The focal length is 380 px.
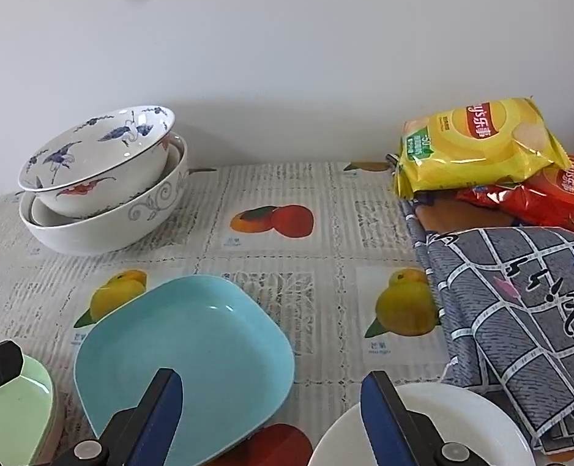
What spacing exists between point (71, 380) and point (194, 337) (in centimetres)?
11.1

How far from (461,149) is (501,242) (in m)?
0.109

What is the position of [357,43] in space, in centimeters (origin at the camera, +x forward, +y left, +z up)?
(40.1, -8.4, 22.6)

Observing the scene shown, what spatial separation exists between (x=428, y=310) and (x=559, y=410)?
0.474 ft

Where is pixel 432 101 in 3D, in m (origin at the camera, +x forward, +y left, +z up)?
(0.438, -0.184, 0.172)

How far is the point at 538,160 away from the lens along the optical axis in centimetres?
29.5

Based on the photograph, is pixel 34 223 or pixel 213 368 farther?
pixel 34 223

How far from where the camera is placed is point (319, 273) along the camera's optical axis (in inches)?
12.53

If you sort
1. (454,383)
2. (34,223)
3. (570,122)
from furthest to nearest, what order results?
(570,122), (34,223), (454,383)

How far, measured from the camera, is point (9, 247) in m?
0.388

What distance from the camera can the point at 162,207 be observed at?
34.0cm

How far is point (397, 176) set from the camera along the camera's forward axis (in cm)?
37.3

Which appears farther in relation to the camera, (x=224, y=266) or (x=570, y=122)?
(x=570, y=122)

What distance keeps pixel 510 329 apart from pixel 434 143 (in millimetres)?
218

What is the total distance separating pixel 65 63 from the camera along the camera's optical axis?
0.396 m

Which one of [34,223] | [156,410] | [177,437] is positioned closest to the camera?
[156,410]

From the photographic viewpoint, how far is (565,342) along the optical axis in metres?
0.216

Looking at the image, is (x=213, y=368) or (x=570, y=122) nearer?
(x=213, y=368)

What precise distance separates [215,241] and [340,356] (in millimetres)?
170

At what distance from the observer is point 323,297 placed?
30.0 centimetres

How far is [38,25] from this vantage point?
358 mm

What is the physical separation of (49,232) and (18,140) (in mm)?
280

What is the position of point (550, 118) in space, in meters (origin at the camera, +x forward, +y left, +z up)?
(0.438, -0.384, 0.181)
